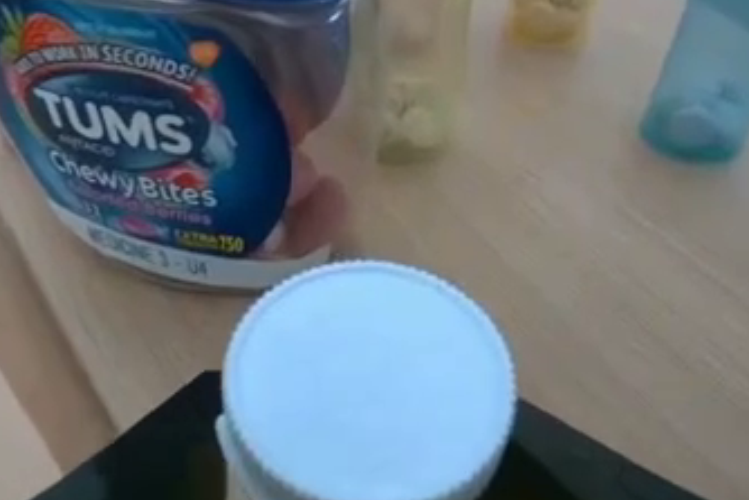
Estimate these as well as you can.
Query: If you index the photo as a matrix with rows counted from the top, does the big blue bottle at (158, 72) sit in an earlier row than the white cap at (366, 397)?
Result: Yes
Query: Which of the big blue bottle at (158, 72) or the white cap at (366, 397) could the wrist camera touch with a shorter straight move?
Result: The white cap
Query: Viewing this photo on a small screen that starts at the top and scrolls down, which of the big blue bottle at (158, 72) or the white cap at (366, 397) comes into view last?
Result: The white cap
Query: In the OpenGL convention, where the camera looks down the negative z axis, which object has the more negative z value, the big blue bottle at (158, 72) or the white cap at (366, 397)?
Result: The big blue bottle
